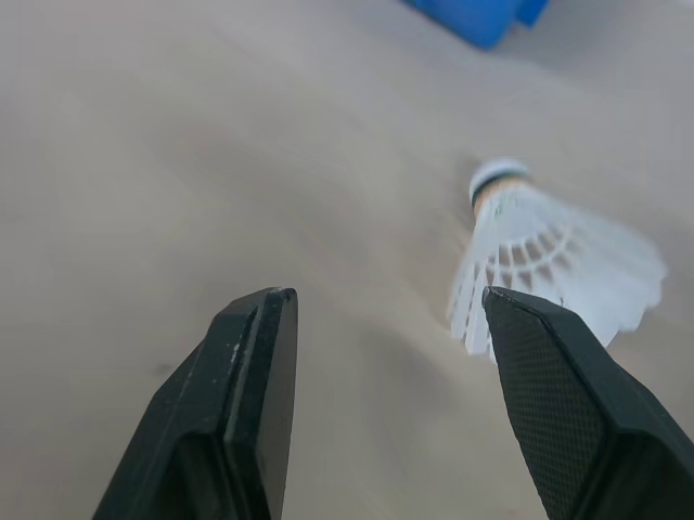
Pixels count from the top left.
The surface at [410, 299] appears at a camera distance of 174 mm.
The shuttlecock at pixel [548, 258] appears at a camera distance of 189 mm.
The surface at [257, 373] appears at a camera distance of 64 mm.
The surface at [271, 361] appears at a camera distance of 67 mm.
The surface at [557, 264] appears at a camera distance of 188 mm.
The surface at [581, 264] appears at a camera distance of 189 mm.
